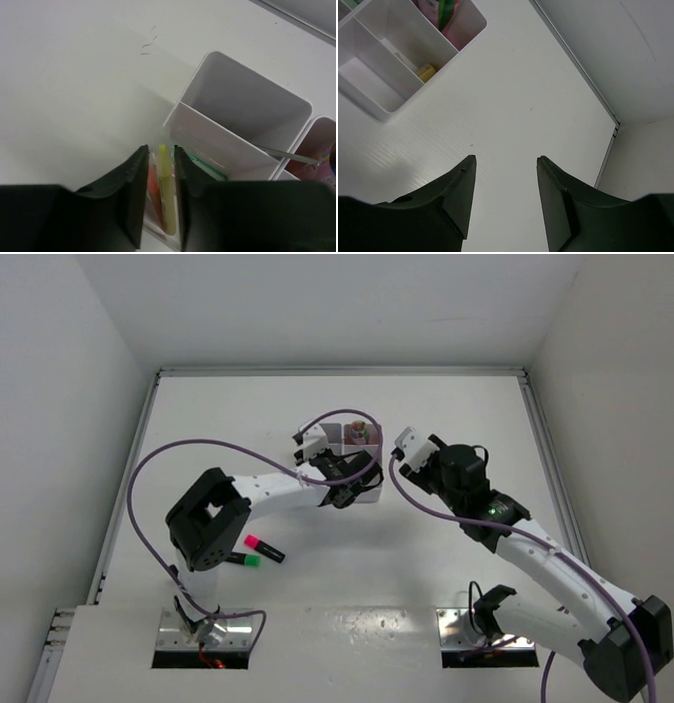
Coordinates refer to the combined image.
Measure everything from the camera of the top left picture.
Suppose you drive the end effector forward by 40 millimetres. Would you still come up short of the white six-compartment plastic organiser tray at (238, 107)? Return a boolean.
True
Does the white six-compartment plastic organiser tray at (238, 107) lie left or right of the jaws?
right
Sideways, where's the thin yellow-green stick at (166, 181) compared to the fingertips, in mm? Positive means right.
4
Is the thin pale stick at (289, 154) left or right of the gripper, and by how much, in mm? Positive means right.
95
